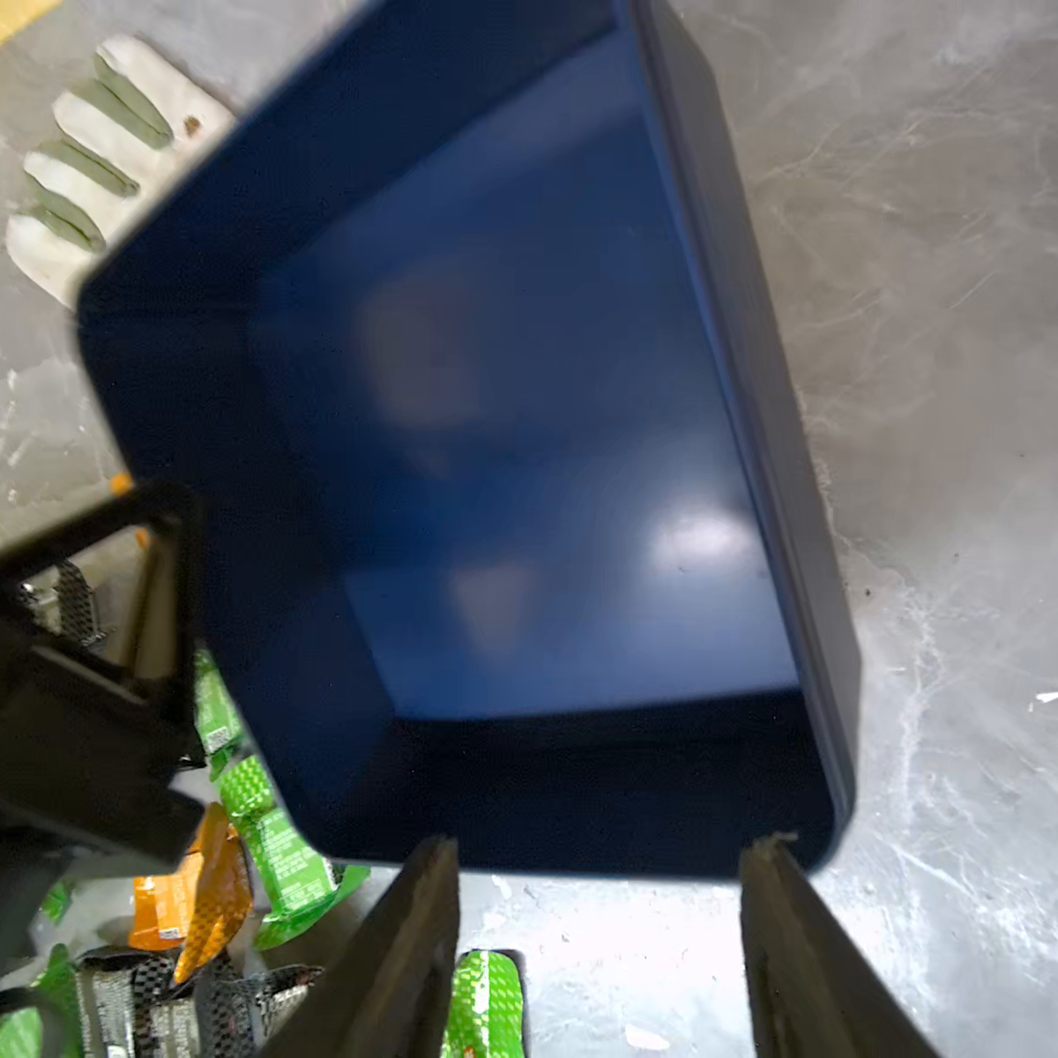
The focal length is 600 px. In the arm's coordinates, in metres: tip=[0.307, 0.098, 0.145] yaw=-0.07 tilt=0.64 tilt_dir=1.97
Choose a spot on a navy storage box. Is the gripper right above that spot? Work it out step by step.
Navy storage box: pixel (433, 328)
Going straight down, the gripper lands at: (701, 712)
Error right in the image ~ -0.093 m
Error up in the image ~ 0.134 m
Image right, in the arm's axes = (cos(yaw), sin(yaw)) = (cos(-0.07), sin(-0.07)) = (0.998, -0.070)
Image up, in the arm's axes = (-sin(yaw), cos(yaw)) = (0.070, 0.998)
Move = error right * image right + error up * image up = -0.093 * (0.998, -0.070) + 0.134 * (0.070, 0.998) = (-0.083, 0.140) m
Target = tip + move = (0.307, 0.098) + (-0.083, 0.140) = (0.224, 0.238) m
Length of the move = sqrt((-0.083)**2 + 0.140**2) = 0.163 m
Lined up (within 0.02 m)? 0.163 >= 0.02, so no
